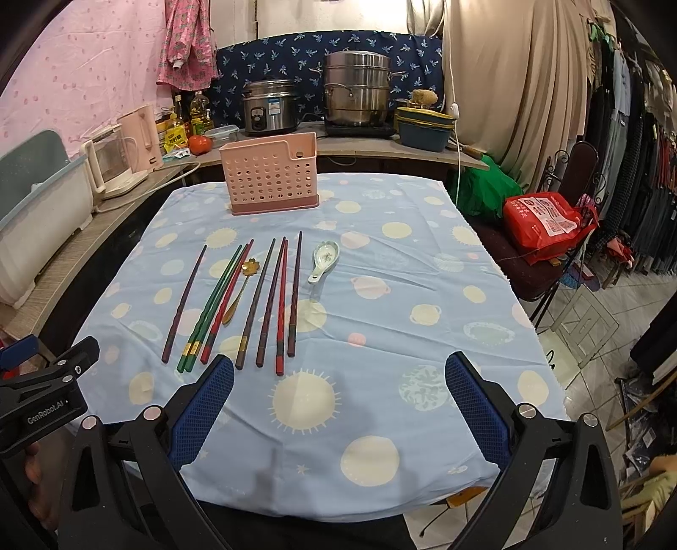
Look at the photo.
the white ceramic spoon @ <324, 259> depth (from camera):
0.389 meters
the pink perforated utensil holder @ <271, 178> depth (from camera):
0.462 meters
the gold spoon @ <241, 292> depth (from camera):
0.340 meters
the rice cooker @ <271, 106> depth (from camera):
0.882 meters
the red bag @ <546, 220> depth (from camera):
0.798 meters
